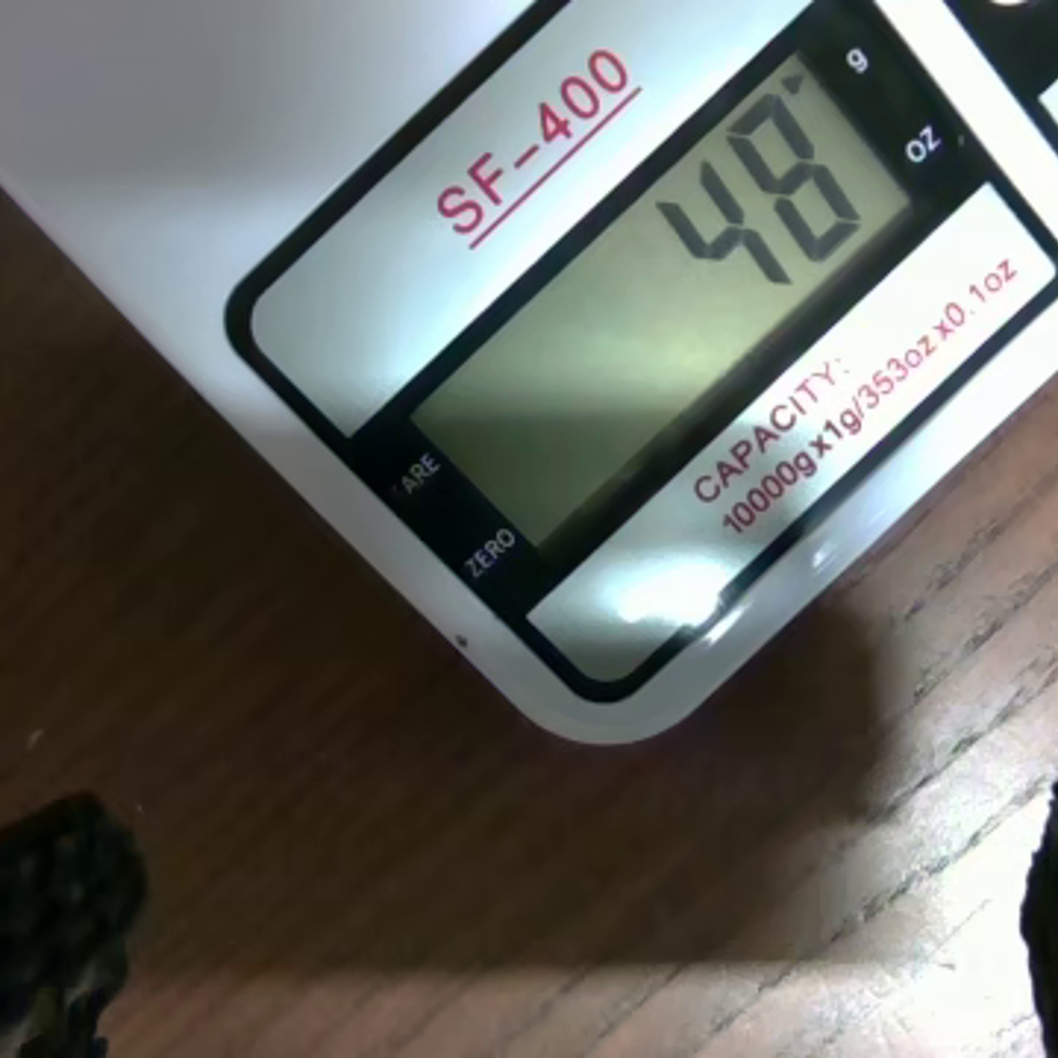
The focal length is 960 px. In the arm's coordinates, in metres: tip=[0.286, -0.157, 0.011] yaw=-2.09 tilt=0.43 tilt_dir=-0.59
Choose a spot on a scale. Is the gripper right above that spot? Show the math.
Scale: at (615, 274)
Spot straight below the gripper: (578, 800)
Error right in the picture: about 0.003 m
Error up in the picture: about 0.059 m
Picture right, in the arm's axes = (cos(yaw), sin(yaw)) = (cos(-2.09), sin(-2.09)) = (-0.496, -0.868)
Picture up, in the arm's axes = (-sin(yaw), cos(yaw)) = (0.868, -0.496)
Move = error right * picture right + error up * picture up = 0.003 * (-0.496, -0.868) + 0.059 * (0.868, -0.496) = (0.050, -0.032) m
New position = tip + move = (0.286, -0.157) + (0.050, -0.032) = (0.336, -0.189) m
Distance to move = sqrt(0.050^2 + (-0.032)^2) = 0.059 m
Lined up (within 0.02 m)? 0.059 >= 0.02, so no
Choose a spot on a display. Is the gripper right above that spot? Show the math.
Display: at (574, 398)
Spot straight below the gripper: (578, 800)
Error right in the picture: about -0.002 m
Error up in the picture: about 0.047 m
Picture right, in the arm's axes = (cos(yaw), sin(yaw)) = (cos(-2.09), sin(-2.09)) = (-0.496, -0.868)
Picture up, in the arm's axes = (-sin(yaw), cos(yaw)) = (0.868, -0.496)
Move = error right * picture right + error up * picture up = -0.002 * (-0.496, -0.868) + 0.047 * (0.868, -0.496) = (0.042, -0.022) m
New position = tip + move = (0.286, -0.157) + (0.042, -0.022) = (0.328, -0.179) m
Distance to move = sqrt(0.042^2 + (-0.022)^2) = 0.047 m
Lined up (within 0.02 m)? 0.047 >= 0.02, so no
